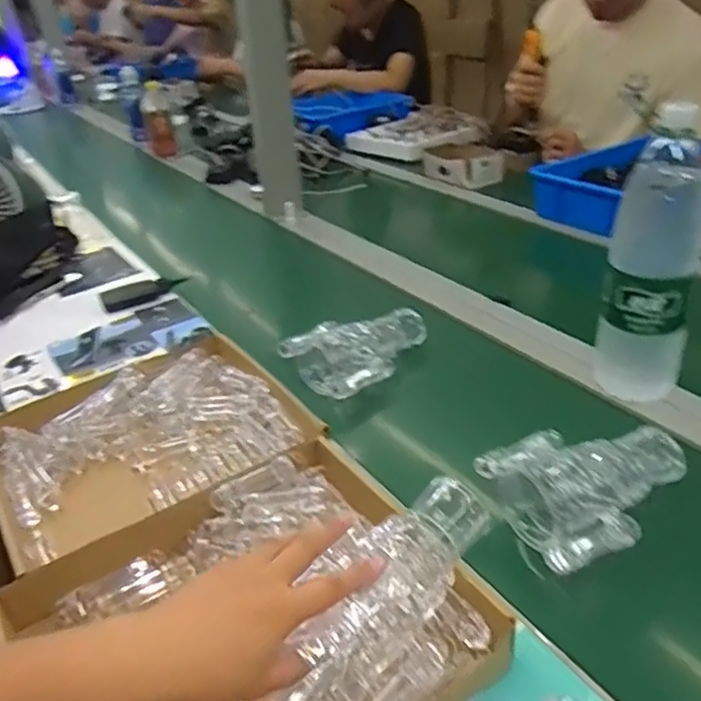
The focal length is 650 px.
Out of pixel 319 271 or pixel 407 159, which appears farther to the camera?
pixel 407 159

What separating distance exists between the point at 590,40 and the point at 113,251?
127.6 centimetres

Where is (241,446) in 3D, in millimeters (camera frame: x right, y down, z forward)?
(-120, 106, 718)

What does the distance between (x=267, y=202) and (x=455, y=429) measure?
2.679 ft

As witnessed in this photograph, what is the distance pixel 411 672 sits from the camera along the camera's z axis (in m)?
0.449

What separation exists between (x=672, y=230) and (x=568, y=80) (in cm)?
123.8

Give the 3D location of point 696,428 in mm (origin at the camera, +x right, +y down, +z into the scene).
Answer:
(397, 90, 747)

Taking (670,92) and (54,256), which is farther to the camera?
(670,92)

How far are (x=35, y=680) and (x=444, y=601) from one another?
274 mm

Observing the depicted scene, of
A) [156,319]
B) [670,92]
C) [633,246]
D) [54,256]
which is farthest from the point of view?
[670,92]

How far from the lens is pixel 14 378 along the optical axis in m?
0.910

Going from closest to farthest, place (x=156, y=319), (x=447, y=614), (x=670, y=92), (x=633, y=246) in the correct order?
(x=447, y=614)
(x=633, y=246)
(x=156, y=319)
(x=670, y=92)

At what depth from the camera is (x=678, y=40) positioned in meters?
1.479

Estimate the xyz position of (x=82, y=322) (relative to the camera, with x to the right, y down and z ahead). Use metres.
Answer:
(-0.419, -0.044, 1.017)

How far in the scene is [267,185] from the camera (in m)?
1.499

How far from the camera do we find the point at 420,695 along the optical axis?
1.467 ft

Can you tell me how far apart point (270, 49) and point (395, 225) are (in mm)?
596

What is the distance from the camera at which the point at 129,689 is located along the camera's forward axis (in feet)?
1.235

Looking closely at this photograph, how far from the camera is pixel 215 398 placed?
0.771 metres

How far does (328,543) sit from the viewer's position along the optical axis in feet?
1.486

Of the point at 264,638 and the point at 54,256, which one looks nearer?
the point at 264,638

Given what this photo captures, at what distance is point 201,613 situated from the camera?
40.1 cm

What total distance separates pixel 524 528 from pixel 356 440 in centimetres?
23.4
